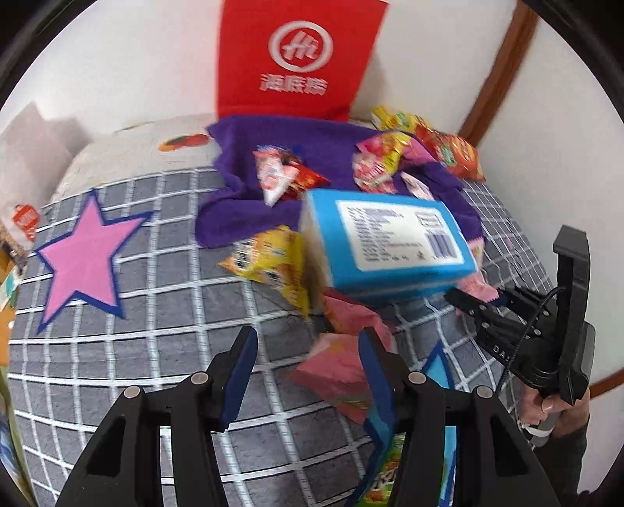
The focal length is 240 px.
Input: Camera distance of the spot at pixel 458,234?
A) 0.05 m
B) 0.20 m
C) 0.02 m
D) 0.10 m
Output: B
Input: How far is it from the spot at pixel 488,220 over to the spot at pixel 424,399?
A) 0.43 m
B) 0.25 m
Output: A
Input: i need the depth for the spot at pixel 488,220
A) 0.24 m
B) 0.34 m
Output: B
